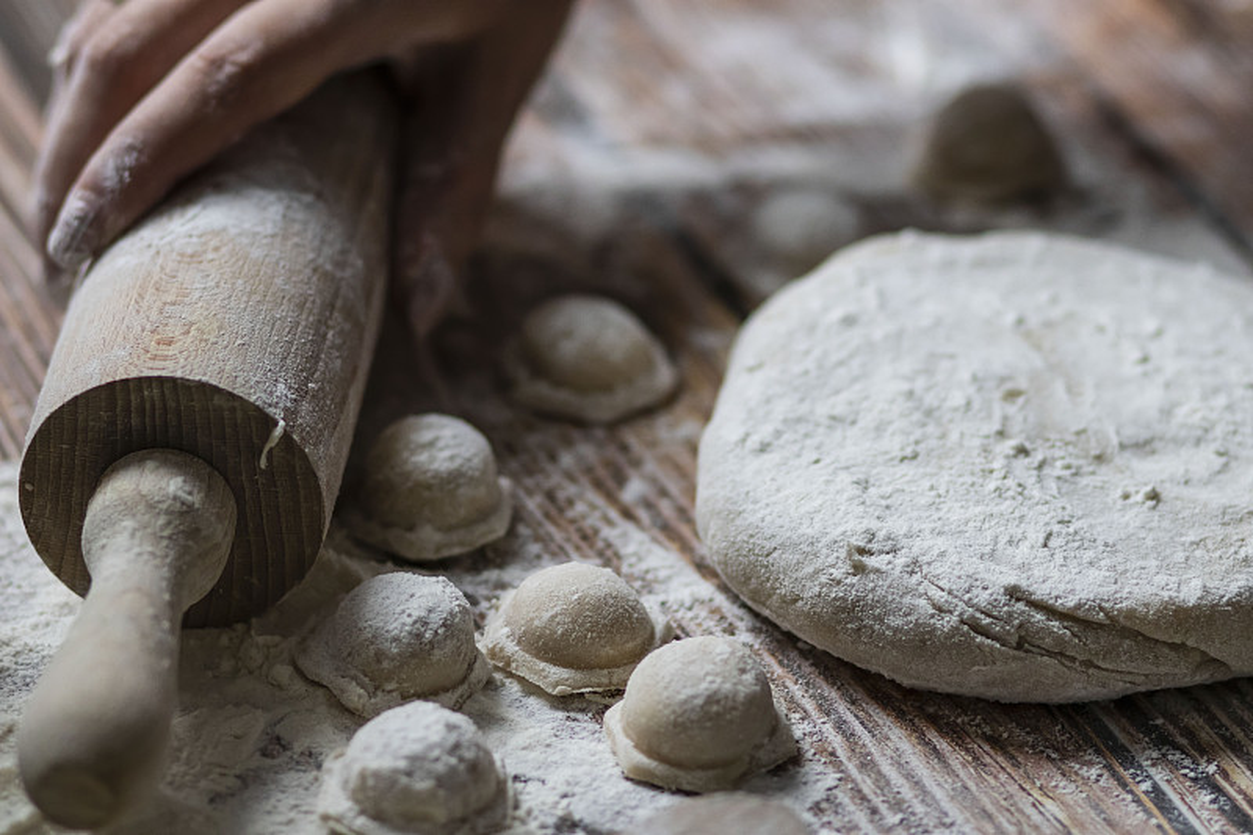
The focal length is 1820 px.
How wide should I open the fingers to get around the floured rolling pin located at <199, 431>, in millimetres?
Probably around 65 mm.
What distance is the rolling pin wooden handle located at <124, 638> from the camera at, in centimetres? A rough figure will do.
About 34 cm from the camera.
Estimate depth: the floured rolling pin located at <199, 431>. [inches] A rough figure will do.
I'd say 15 in.
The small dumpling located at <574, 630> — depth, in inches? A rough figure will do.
Roughly 16 in.
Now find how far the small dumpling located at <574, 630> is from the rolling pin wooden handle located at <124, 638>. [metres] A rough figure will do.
Straight line: 0.10 m.
